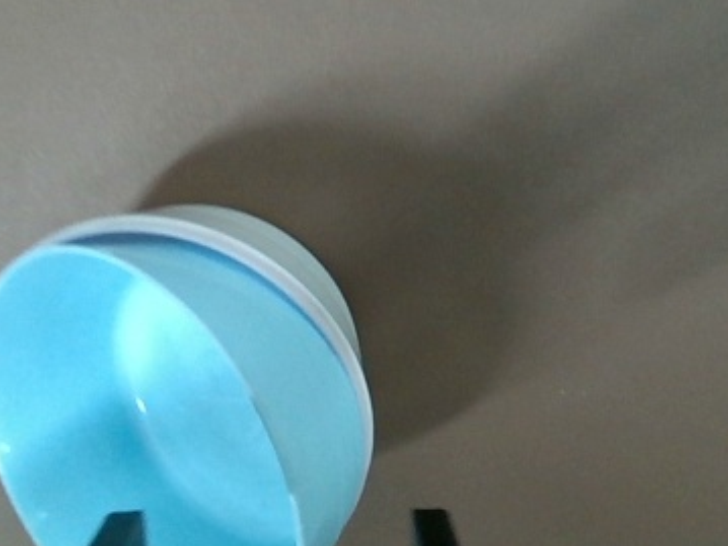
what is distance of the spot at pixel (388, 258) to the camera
It's about 23.5 cm away.
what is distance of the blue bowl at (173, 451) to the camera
It's about 24.5 cm away.
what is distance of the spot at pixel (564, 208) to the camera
It's about 22.1 cm away.
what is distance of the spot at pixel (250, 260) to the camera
It's about 18.2 cm away.
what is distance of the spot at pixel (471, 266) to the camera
It's about 23.1 cm away.
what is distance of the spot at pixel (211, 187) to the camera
It's about 23.2 cm away.
